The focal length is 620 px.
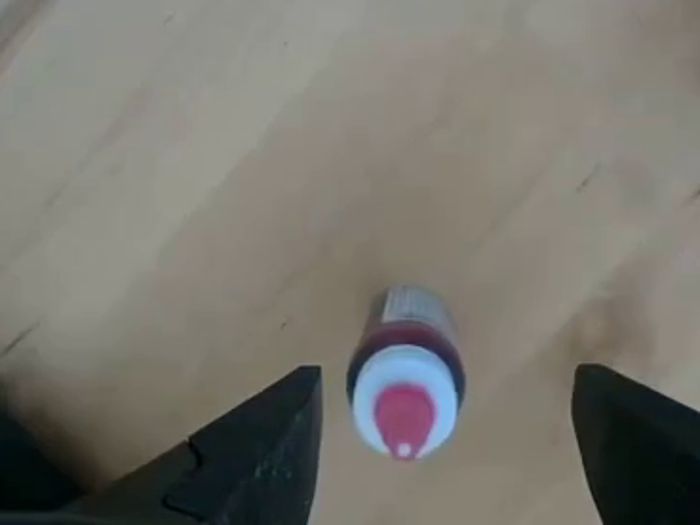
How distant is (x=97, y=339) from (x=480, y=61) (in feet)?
0.631

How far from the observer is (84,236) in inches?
10.12

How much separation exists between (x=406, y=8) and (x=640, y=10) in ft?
0.292

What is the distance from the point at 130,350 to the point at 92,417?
0.035 meters

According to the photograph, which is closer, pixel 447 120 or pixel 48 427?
pixel 447 120

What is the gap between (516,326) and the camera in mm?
249

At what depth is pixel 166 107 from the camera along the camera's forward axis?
24.9 cm

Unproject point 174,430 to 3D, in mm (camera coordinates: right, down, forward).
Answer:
(-75, 72, 264)

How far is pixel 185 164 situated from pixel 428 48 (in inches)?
4.18

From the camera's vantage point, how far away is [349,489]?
261mm

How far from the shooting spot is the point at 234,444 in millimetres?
74

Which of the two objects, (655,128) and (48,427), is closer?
(655,128)

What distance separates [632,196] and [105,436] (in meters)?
0.241

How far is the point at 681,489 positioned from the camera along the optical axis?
6.9cm

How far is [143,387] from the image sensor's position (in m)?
0.263

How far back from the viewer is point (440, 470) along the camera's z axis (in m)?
0.258

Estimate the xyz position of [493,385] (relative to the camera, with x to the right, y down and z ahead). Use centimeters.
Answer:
(6.0, 5.1, 25.2)

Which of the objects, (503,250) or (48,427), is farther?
(48,427)

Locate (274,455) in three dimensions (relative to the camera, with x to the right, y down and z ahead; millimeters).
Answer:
(-9, 25, 78)

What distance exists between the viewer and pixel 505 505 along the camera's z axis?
0.257 meters

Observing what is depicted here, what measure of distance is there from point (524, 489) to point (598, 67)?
0.175 metres
